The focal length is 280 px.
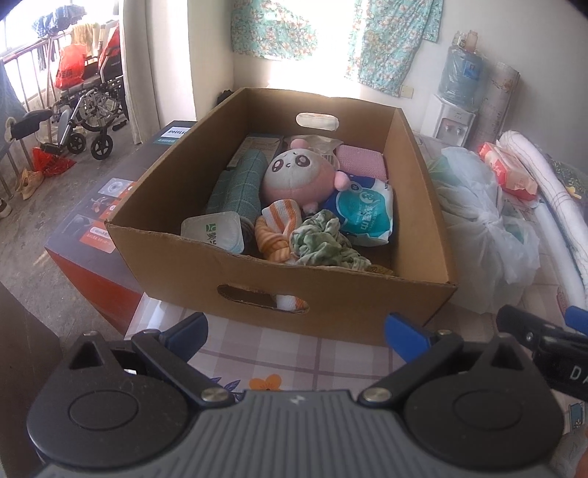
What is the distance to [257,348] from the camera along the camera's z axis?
0.236m

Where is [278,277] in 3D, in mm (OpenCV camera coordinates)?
(-12, 16, 182)

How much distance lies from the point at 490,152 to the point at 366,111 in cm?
39.1

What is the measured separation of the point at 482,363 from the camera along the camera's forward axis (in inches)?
2.56

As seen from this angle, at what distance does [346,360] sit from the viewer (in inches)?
9.18

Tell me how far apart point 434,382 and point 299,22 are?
2159 mm

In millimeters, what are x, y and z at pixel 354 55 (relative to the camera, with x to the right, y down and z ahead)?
(382, -1307, 1454)

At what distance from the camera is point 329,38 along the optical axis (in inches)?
54.91

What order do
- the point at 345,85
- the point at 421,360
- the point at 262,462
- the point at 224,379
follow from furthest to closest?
the point at 345,85, the point at 224,379, the point at 421,360, the point at 262,462

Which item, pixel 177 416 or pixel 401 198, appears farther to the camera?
pixel 401 198

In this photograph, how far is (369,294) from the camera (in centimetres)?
17.9

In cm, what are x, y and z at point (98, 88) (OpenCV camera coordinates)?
(-161.6, -134.3, 149.9)

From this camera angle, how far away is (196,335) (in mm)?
113

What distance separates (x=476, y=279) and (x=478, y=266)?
0.052ft

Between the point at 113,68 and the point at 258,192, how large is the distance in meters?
2.393

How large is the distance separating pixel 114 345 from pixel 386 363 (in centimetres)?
22.5

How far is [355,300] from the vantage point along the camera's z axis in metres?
0.187

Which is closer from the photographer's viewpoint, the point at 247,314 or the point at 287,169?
the point at 247,314

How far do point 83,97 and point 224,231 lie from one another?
96.43 inches

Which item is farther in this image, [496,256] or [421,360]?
[496,256]

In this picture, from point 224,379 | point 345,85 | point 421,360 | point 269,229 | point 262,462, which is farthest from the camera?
point 345,85

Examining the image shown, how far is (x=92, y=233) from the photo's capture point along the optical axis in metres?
0.376

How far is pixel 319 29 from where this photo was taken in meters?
1.357
